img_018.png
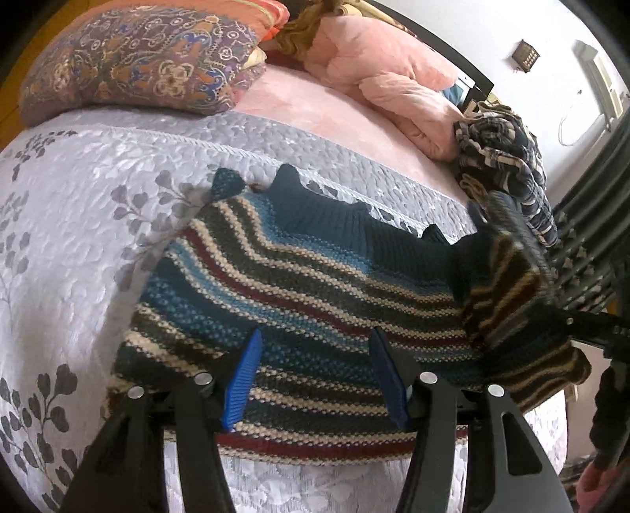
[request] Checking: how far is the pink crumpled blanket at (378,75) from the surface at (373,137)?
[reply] Best guess: 11.7 inches.
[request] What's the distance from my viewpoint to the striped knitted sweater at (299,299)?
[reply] Approximately 7.1 inches.
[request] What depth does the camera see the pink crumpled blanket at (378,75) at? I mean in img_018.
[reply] Roughly 22.6 inches from the viewpoint.
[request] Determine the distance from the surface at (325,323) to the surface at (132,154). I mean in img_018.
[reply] Roughly 12.4 inches.
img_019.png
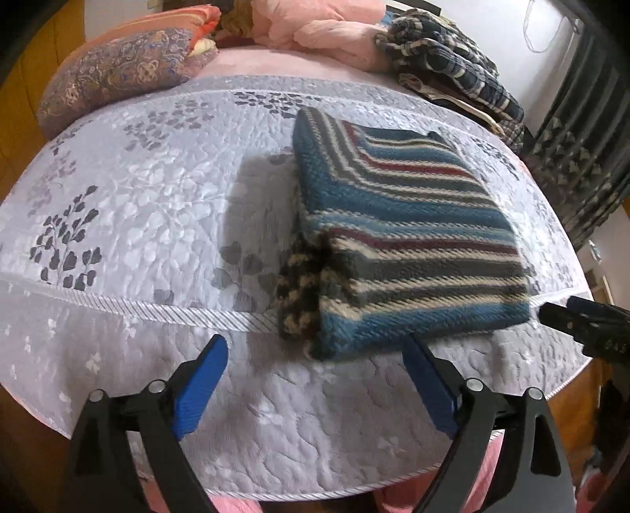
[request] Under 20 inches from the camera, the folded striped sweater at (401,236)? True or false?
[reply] True
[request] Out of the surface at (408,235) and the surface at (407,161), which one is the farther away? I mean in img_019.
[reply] The surface at (407,161), it's more distant.
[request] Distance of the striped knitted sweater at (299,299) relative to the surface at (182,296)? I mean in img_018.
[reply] Around 3.4 inches.
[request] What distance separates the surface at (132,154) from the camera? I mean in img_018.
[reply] 8.8 inches.
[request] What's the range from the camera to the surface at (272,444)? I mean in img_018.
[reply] About 4.7 inches from the camera.
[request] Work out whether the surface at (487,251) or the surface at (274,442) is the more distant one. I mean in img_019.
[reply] That's the surface at (487,251).
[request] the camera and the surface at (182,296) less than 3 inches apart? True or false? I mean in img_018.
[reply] False
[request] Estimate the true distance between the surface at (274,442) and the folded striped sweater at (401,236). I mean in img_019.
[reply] About 7.3 inches.
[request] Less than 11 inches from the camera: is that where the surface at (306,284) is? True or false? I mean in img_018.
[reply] True
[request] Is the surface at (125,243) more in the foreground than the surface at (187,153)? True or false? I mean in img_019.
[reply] True
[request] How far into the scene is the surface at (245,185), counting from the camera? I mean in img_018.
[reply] Somewhere near 8.4 inches.
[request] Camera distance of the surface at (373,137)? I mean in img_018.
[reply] Roughly 20.9 inches from the viewpoint.
